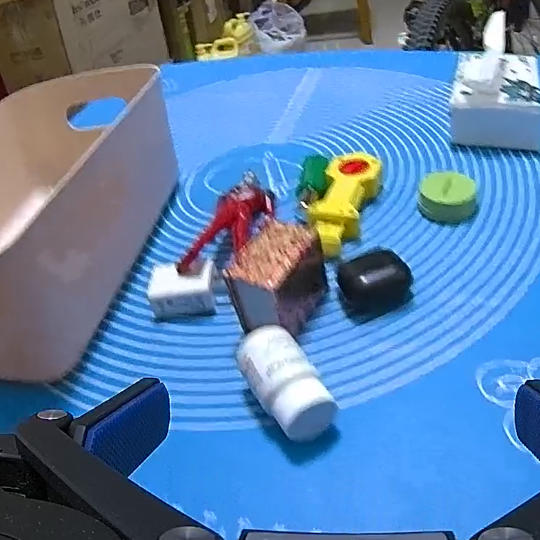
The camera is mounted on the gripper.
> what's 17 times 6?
102
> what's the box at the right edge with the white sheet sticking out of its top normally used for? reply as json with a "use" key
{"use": "holding and dispensing tissues"}
> For a 60 mm opening, is the white pill bottle near 284,378 narrow enough?
yep
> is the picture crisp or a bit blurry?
a bit blurry
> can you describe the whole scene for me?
a bunch of small items, including a white bottle, a black rounded case, a red figure and a yellow toy-like object, sit on a blue surface with pale curved lines. there's a big light-coloured bin on the left and a tissue box on the right. cardboard boxes, yellow jugs and a knobbly tyre show up in the background, and parts of a gripper are at the bottom.
> How far is the red button near 354,167 away from the white tissue box near 499,101? (Unit: millimeters)
roughly 153 mm
